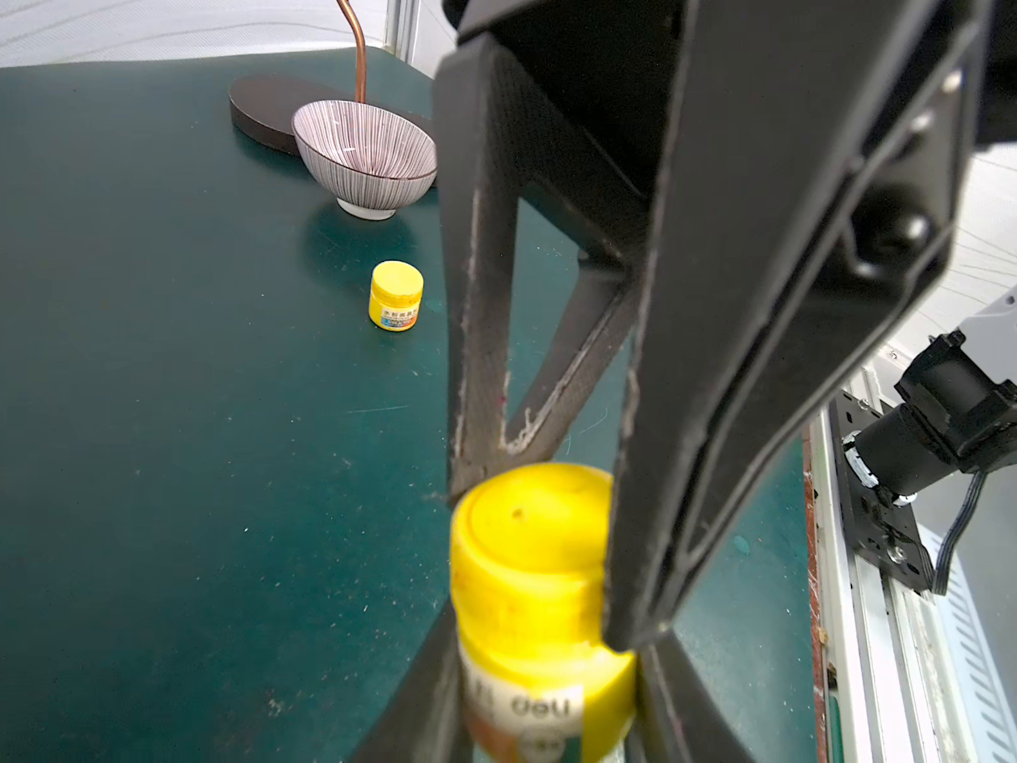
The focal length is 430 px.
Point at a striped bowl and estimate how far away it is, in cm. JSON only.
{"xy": [367, 152], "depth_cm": 38.7}
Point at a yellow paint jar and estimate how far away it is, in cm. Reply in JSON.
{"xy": [398, 284], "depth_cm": 28.9}
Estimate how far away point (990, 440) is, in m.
0.310
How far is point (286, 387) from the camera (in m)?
0.253
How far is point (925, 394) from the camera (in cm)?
34.2
